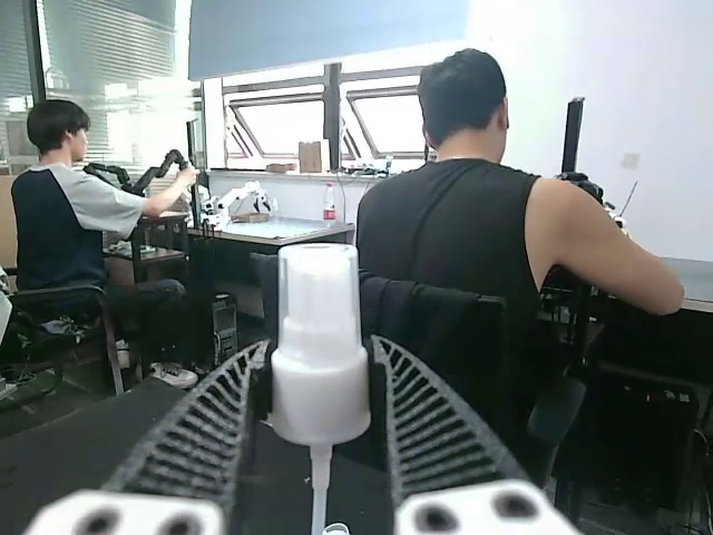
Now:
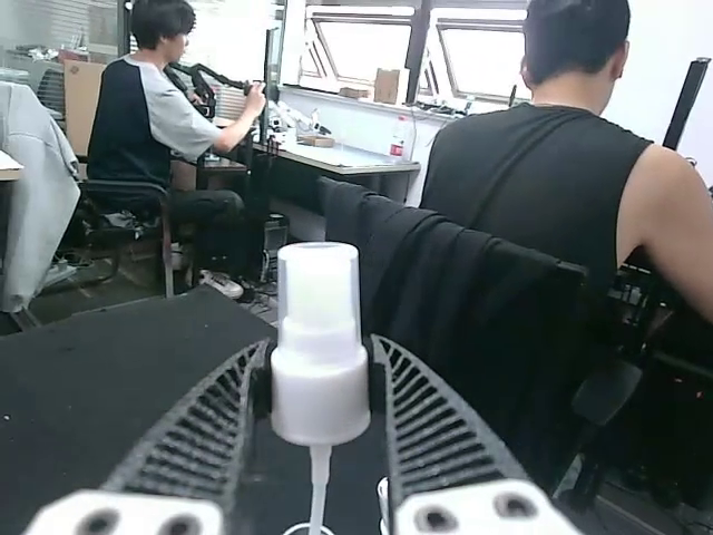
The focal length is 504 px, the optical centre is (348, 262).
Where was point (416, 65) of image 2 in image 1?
[334, 134]
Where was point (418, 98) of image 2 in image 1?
[342, 164]
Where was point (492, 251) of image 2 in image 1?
[418, 297]
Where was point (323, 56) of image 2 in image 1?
[246, 137]
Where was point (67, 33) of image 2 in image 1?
out of view
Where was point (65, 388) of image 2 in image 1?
[15, 507]
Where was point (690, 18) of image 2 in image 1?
[565, 62]
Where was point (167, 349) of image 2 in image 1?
[116, 450]
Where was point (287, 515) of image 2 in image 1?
out of view
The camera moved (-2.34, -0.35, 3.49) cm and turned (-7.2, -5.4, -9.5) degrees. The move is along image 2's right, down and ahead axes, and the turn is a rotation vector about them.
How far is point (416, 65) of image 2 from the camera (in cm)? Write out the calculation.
Match in image 1: (334, 134)
Lens distortion: small
With the camera's turn undone = (334, 134) rotated by (7.2, 5.4, 9.5) degrees = (410, 67)
Shift in x = 410 − 416 = -6 px, too small to triangulate
Depth ≈ 233.6 cm
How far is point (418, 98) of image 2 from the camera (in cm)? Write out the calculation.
Match in image 1: (342, 164)
Lens distortion: small
With the camera's turn undone = (342, 164) rotated by (7.2, 5.4, 9.5) degrees = (412, 100)
Shift in x = 412 − 418 = -6 px, too small to triangulate
Depth ≈ 237.4 cm
